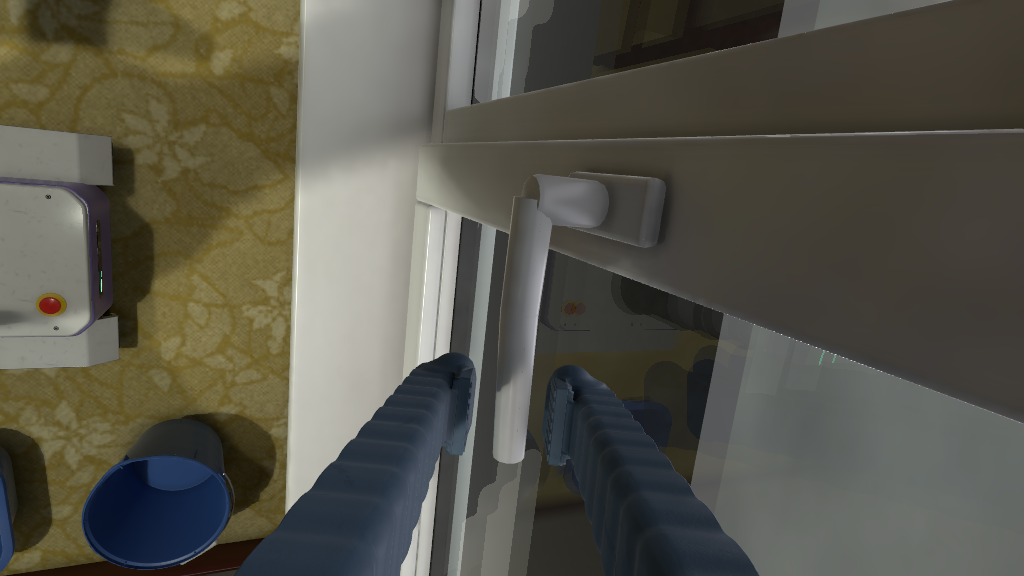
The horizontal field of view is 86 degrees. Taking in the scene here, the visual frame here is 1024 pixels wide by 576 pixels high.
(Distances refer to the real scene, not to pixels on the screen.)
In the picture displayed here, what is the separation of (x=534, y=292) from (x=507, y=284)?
12 millimetres

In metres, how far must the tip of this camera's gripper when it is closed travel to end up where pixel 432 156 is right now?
0.329

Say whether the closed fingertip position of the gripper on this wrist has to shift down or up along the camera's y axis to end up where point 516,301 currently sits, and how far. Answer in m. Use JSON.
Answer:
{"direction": "up", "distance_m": 0.058}

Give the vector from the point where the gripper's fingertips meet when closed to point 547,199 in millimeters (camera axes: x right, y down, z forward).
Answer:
(16, -100, -71)

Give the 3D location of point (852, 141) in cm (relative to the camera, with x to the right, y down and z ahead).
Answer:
(9.3, -4.0, 15.0)

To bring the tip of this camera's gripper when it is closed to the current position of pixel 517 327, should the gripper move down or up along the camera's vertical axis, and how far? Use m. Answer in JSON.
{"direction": "up", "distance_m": 0.046}

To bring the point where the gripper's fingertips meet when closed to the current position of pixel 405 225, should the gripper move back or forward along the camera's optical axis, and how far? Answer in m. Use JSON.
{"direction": "forward", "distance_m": 0.360}

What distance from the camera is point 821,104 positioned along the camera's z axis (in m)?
0.182

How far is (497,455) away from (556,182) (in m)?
0.126

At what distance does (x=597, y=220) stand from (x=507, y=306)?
54mm

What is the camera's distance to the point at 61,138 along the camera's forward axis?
110.3cm

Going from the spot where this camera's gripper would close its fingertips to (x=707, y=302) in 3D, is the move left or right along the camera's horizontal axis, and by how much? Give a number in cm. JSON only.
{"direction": "right", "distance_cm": 7.2}

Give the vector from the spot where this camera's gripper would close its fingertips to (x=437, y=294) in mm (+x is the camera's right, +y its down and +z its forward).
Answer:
(-78, -56, 290)

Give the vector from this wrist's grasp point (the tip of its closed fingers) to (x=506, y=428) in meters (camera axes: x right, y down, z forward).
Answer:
(-0.001, 0.000, -0.048)

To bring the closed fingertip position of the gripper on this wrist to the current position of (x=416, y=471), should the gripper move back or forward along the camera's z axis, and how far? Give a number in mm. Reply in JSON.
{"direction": "back", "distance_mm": 140}

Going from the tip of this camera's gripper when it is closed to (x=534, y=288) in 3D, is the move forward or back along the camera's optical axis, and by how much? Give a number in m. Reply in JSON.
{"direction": "back", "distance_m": 0.061}

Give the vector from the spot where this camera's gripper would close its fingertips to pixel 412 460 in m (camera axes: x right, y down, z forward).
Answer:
(-0.027, -0.014, -0.140)

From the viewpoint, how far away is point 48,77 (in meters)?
1.174

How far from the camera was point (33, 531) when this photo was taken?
1360 millimetres

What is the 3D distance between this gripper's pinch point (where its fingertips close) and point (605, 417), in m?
0.082
